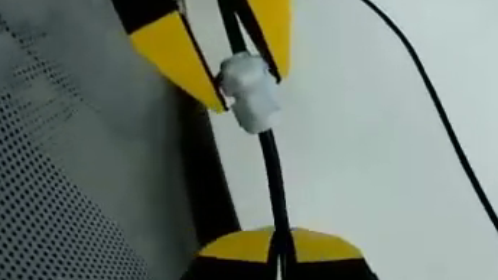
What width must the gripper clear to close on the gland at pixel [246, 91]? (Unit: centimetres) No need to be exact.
2
